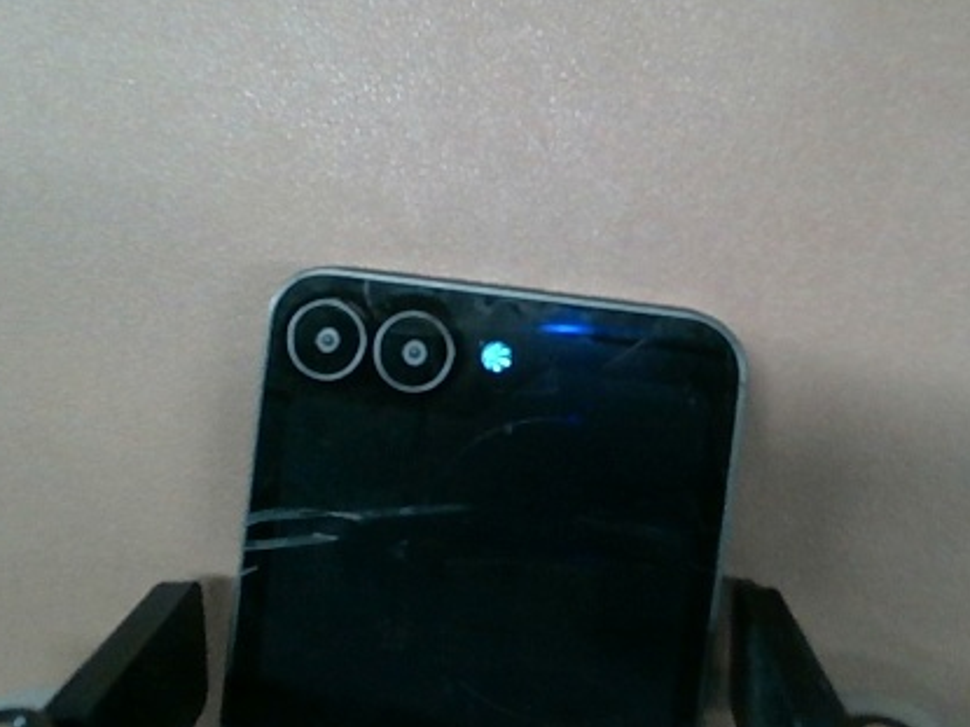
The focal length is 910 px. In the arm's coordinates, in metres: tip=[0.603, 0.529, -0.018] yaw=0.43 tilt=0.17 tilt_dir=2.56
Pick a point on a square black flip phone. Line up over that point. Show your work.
Square black flip phone: at (492, 482)
Where the gripper would land: (477, 611)
Error right in the image ≈ 0.006 m
Error up in the image ≈ 0.028 m
Image right, in the arm's axes = (cos(yaw), sin(yaw)) = (cos(0.43), sin(0.43)) = (0.909, 0.417)
Image up, in the arm's axes = (-sin(yaw), cos(yaw)) = (-0.417, 0.909)
Move = error right × image right + error up × image up = 0.006 × (0.909, 0.417) + 0.028 × (-0.417, 0.909) = (-0.006, 0.028) m
New position = tip + move = (0.603, 0.529) + (-0.006, 0.028) = (0.597, 0.557) m
Distance to move = √((-0.006)² + 0.028²) = 0.029 m
Already lined up (within 0.02 m)? 0.029 ≥ 0.02, so no
